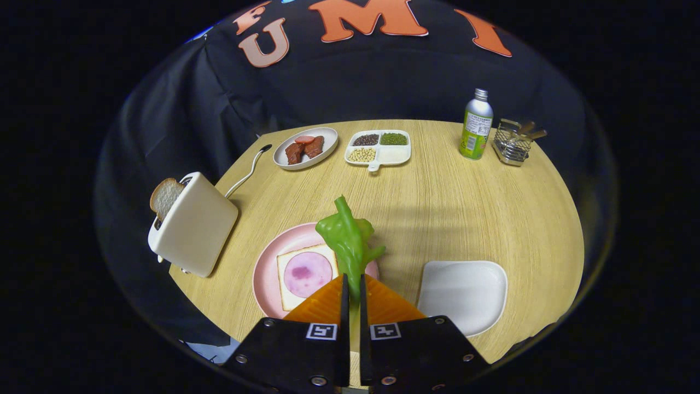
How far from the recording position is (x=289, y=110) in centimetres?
74.7

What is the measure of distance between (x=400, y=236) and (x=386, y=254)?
40 millimetres

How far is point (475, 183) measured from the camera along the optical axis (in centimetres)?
30.2

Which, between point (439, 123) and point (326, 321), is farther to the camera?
point (439, 123)

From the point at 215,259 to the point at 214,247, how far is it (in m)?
0.031

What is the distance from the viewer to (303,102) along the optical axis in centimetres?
66.7

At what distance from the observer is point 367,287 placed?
0.120 meters

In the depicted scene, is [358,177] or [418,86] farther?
[418,86]

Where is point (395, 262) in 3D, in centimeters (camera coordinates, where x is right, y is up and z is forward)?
(5.9, -9.9, 24.9)

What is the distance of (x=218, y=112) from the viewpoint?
2.107ft

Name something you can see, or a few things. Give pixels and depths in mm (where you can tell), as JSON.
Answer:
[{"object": "small wire basket", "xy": [512, 145]}, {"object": "pink plate", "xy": [266, 273], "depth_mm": 252}, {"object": "green-labelled bottle", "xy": [476, 127], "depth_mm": 269}, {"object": "leafy greens", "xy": [349, 243], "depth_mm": 154}, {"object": "white toaster", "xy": [193, 230]}, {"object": "round wooden worktop", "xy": [448, 207], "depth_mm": 286}]

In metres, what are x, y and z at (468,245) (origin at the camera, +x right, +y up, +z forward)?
(0.177, -0.075, 0.235)

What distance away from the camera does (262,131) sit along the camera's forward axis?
2.870 ft

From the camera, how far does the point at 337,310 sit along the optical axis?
0.089 metres

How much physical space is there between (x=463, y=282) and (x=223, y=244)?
1.583 feet

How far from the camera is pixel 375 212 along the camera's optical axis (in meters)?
0.316

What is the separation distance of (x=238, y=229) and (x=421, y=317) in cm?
41.9

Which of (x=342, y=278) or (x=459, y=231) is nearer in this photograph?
(x=342, y=278)
